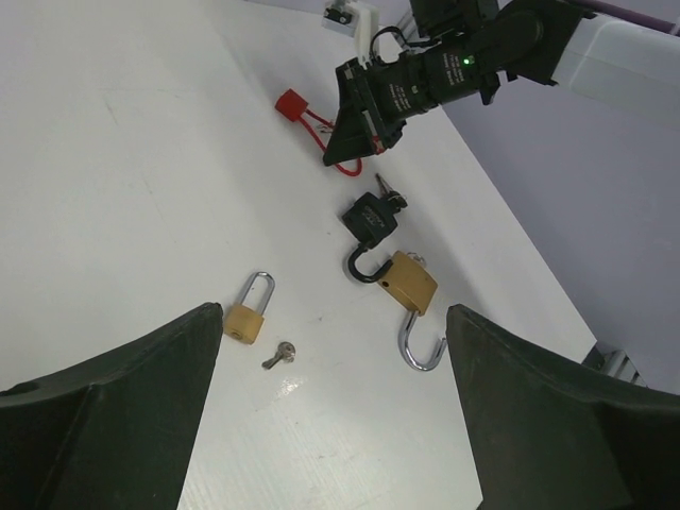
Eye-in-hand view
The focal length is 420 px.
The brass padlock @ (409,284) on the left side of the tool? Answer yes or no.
No.
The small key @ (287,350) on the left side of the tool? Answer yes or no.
Yes.
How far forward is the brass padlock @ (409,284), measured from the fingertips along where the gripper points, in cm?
20.2 centimetres.
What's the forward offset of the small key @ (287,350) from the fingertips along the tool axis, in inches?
3.7 inches.
